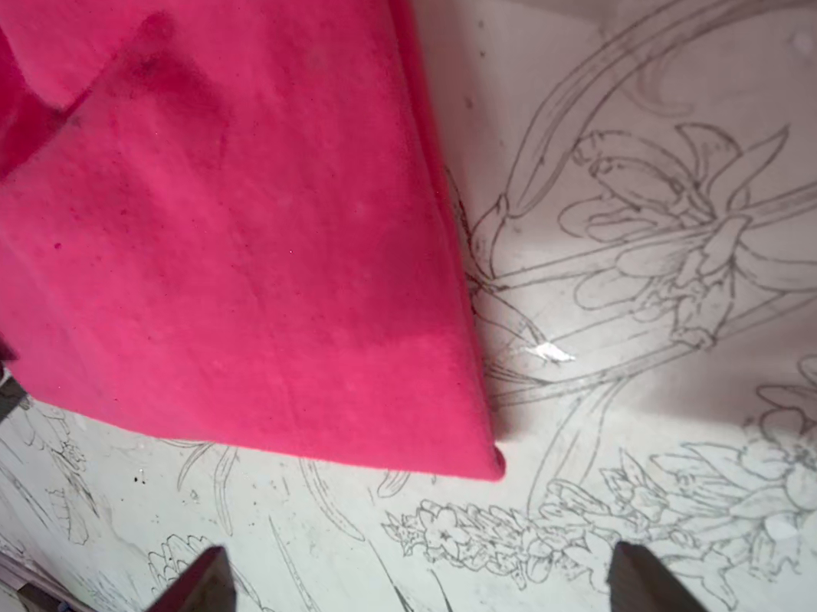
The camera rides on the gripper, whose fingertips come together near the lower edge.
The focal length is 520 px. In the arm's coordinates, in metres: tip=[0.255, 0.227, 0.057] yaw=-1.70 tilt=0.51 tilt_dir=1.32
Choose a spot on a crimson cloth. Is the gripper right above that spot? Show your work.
Crimson cloth: at (123, 16)
Spot straight below the gripper: (521, 423)
Gap right in the picture: about -0.092 m
Gap up in the picture: about 0.091 m
Picture right, in the arm's axes = (cos(yaw), sin(yaw)) = (cos(-1.70), sin(-1.70)) = (-0.129, -0.992)
Picture up, in the arm's axes = (-sin(yaw), cos(yaw)) = (0.992, -0.129)
Move = gap right * picture right + gap up * picture up = -0.092 * (-0.129, -0.992) + 0.091 * (0.992, -0.129) = (0.102, 0.080) m
Goal = tip + move = (0.255, 0.227) + (0.102, 0.080) = (0.357, 0.307) m
Distance to move = sqrt(0.102^2 + 0.080^2) = 0.130 m
Lined up (within 0.02 m)? 0.130 >= 0.02, so no
